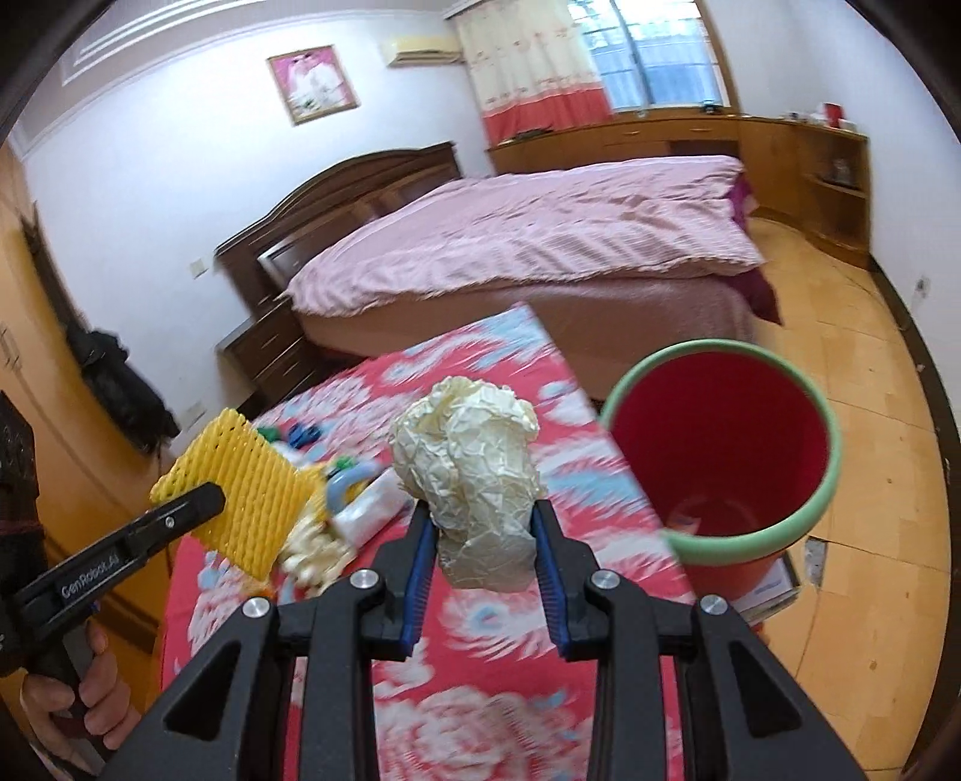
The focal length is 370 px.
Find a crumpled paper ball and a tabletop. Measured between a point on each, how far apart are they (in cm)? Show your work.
Crumpled paper ball: pixel (475, 457), depth: about 11.5 cm
Tabletop: pixel (481, 661), depth: about 18.8 cm
Difference across the image: about 13.5 cm
Depth difference = 18.8 - 11.5 = 7.3 cm
Total distance = sqrt(difference across the image^2 + depth difference^2) = sqrt(13.5^2 + 7.3^2) = 15.3 cm
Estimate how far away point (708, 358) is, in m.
0.348
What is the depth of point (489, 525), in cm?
10.5
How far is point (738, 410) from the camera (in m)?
0.356
